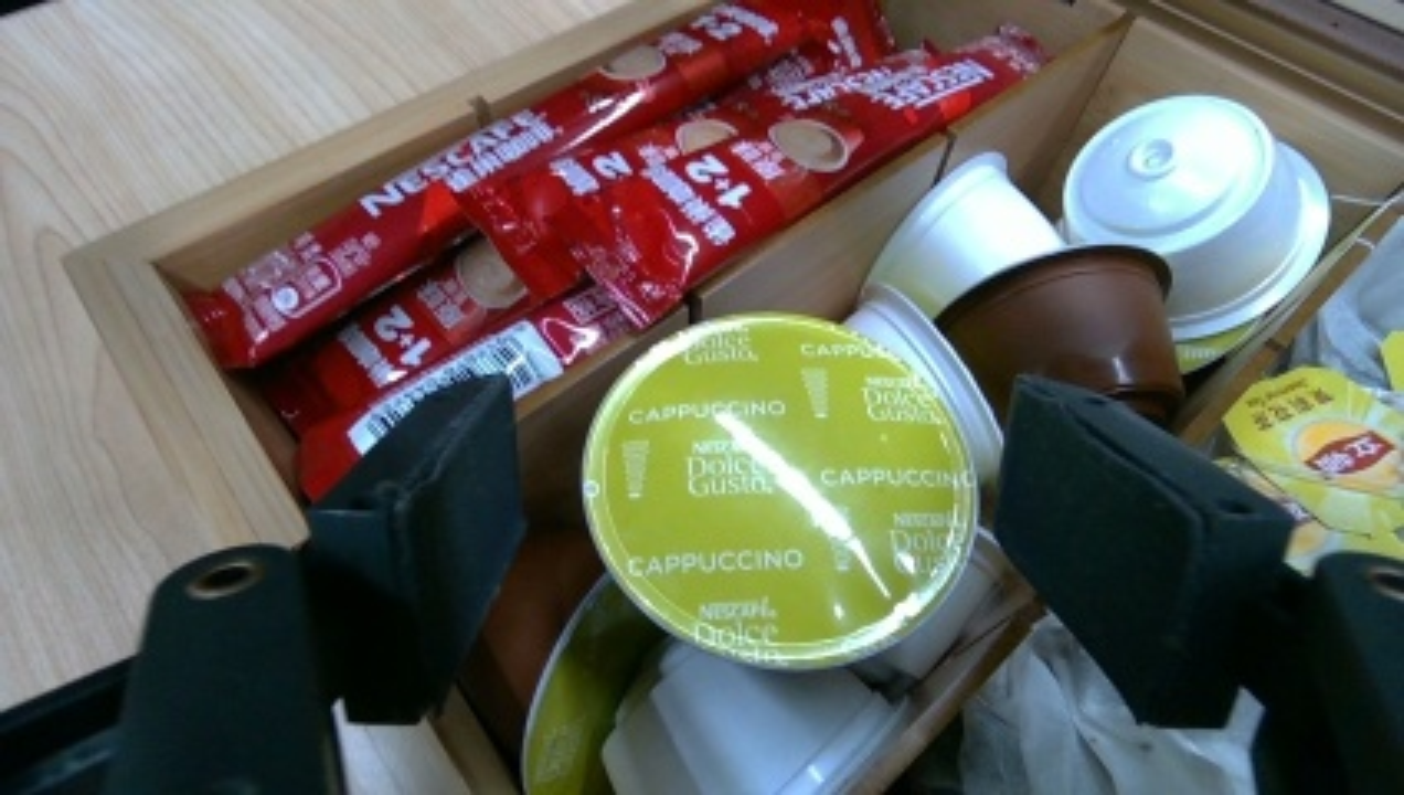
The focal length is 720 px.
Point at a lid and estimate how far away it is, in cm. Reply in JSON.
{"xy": [783, 501], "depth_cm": 9.4}
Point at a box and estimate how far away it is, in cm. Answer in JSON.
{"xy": [1137, 51], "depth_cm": 17.3}
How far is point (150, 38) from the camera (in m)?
0.28
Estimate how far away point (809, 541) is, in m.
0.09
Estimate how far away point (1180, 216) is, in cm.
14.1
